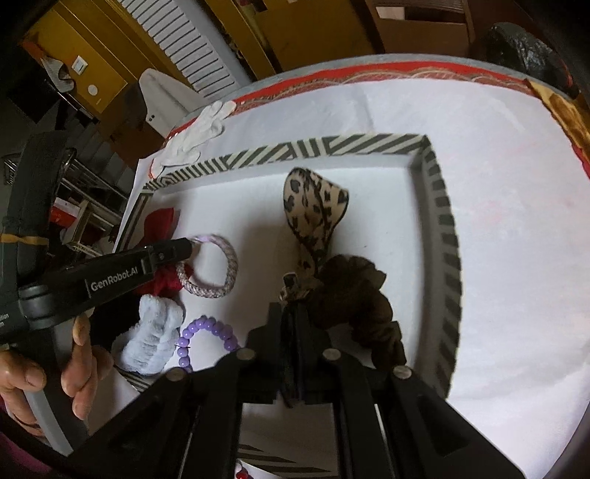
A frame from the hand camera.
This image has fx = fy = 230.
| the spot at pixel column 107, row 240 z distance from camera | 81.8 inches |
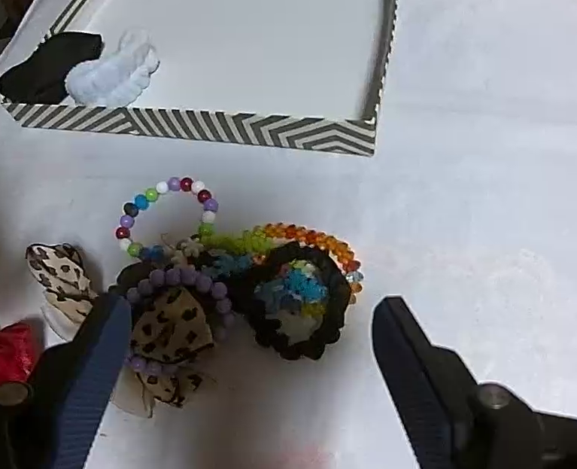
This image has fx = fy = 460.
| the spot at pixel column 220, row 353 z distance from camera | 10.2 inches |
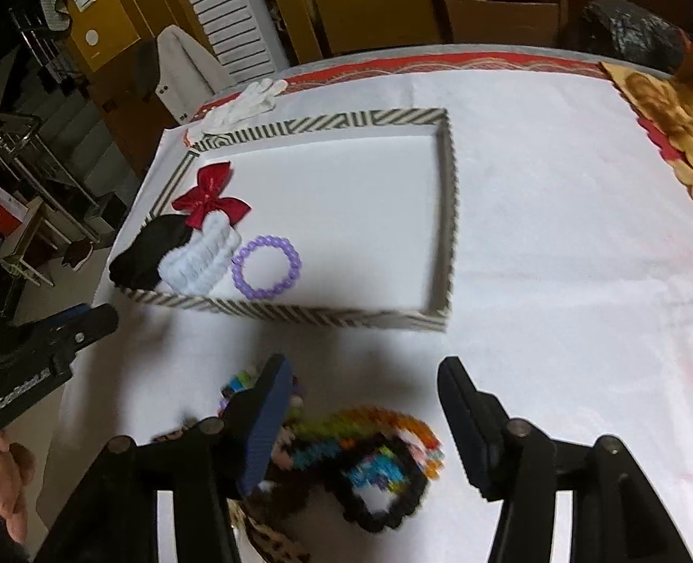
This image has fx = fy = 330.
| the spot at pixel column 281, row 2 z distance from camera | 28.7 inches |
